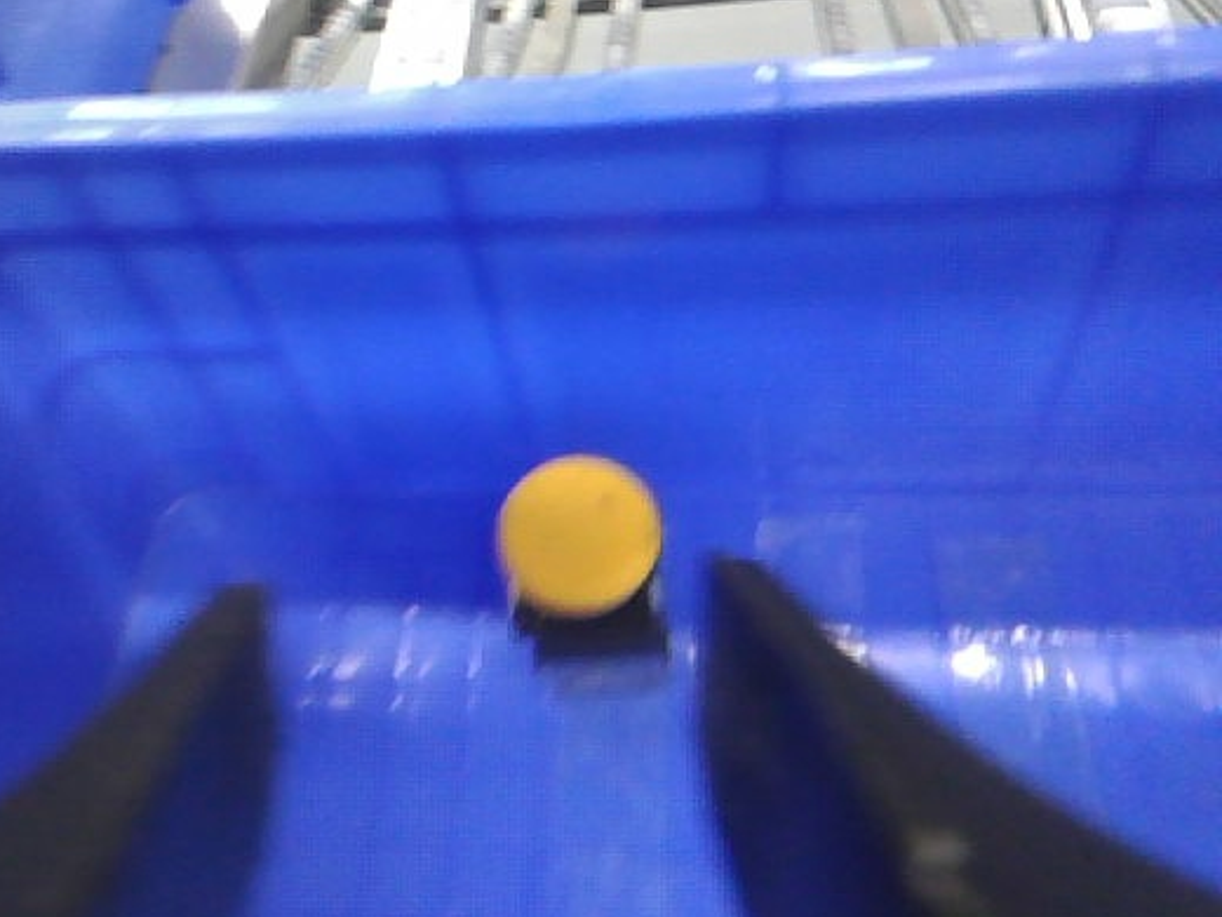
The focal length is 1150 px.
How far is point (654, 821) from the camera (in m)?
0.293
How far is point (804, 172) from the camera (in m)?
0.234
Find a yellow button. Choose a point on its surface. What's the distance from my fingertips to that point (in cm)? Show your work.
Where the fingertips would meet: at (486, 655), depth ≈ 11.7 cm
Yellow button: at (576, 530), depth ≈ 26.2 cm
Forward = object depth − fingertip depth = 26.2 − 11.7 = 14.5 cm
Right of the fingertips ≈ 2.1 cm
Down from the fingertips ≈ 1.1 cm
Distance = √(forward² + right² + down²) = √(14.5² + 2.1² + 1.1²) = 14.7 cm
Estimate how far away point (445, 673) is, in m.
0.325
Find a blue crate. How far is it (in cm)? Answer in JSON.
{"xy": [81, 365], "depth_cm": 31.7}
